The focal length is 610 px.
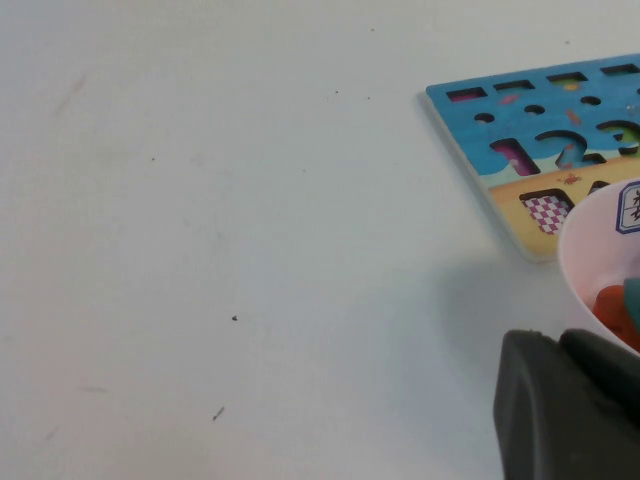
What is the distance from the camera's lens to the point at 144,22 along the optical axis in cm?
55.1

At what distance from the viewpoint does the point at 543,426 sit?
0.08m

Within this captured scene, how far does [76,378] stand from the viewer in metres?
0.26

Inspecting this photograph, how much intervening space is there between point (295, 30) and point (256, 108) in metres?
0.13

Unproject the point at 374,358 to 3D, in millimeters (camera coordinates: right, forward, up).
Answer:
(22, 258, -48)

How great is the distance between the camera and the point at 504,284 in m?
0.28

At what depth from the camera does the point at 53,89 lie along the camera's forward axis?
461 millimetres

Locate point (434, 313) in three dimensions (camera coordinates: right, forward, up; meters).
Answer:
(0.051, 0.274, -0.030)

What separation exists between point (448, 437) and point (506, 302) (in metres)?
0.07

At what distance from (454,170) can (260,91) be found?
0.544 ft

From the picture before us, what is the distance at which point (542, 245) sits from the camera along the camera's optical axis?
11.64 inches

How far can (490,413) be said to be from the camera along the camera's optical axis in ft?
0.77

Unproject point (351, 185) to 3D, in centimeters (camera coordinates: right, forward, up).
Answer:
(1.7, 35.2, 3.5)

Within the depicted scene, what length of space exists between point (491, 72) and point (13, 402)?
0.36 meters

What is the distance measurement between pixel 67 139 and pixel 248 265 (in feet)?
0.61

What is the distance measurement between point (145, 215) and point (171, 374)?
11.7 cm

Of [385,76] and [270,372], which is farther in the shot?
[385,76]

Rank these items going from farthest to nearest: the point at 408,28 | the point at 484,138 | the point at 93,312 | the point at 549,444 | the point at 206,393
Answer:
the point at 408,28 → the point at 484,138 → the point at 93,312 → the point at 206,393 → the point at 549,444

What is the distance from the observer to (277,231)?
0.33 m

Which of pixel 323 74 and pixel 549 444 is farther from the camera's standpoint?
pixel 323 74

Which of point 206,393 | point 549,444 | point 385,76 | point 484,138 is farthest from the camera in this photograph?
point 385,76

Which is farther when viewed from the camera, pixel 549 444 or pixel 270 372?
pixel 270 372

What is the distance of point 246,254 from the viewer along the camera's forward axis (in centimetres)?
31.4
